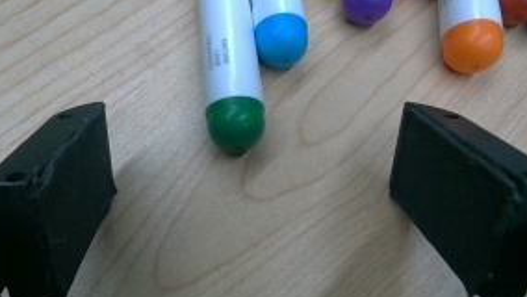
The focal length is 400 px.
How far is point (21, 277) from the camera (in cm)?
6.5
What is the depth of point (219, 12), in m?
0.110
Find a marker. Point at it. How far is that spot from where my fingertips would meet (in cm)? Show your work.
Where the fingertips would meet: at (246, 127), depth ≈ 10.8 cm
Marker: at (232, 73), depth ≈ 10.0 cm
Forward = object depth - fingertip depth = 10.0 - 10.8 = -0.8 cm
Right of the fingertips ≈ -0.4 cm
Down from the fingertips ≈ -1.3 cm
Distance = sqrt(forward^2 + right^2 + down^2) = sqrt((-0.8)^2 + (-0.4)^2 + (-1.3)^2) = 1.6 cm
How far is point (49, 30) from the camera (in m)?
0.123
